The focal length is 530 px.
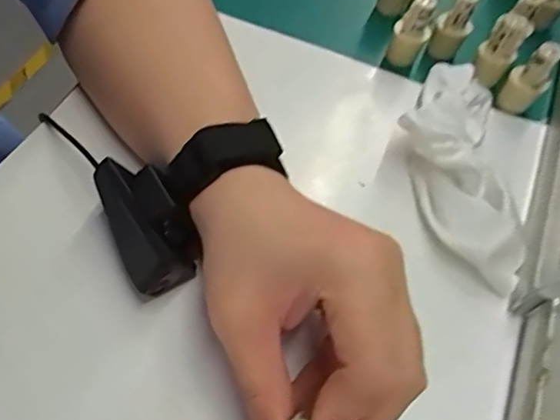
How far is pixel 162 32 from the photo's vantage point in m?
0.300

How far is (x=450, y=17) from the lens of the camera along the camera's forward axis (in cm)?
41.7

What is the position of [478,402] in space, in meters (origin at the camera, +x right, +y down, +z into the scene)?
(0.090, 0.091, 0.259)

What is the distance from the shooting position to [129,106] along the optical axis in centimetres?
29.6

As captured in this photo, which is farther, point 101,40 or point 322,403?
point 101,40

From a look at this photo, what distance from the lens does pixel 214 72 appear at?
0.987ft

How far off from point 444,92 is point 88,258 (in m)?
0.246

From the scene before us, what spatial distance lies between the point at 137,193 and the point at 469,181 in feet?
0.615

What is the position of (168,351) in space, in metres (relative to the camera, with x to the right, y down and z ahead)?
(-0.055, 0.069, 0.245)

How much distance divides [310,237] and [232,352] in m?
0.057

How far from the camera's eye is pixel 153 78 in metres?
0.291

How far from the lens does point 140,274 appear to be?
256 millimetres

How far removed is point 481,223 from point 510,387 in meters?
0.093

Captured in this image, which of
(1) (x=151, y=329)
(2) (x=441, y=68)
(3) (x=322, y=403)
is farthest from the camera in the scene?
(2) (x=441, y=68)

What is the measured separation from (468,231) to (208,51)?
173 millimetres

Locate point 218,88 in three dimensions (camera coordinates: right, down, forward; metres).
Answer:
(-0.035, -0.063, 0.295)

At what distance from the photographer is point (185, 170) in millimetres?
257

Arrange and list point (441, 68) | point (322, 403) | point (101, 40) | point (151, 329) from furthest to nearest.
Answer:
point (441, 68)
point (101, 40)
point (151, 329)
point (322, 403)

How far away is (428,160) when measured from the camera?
34.8cm

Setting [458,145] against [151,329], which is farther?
[458,145]

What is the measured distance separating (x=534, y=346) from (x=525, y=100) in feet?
0.619

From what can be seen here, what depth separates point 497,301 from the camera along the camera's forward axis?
31.1cm
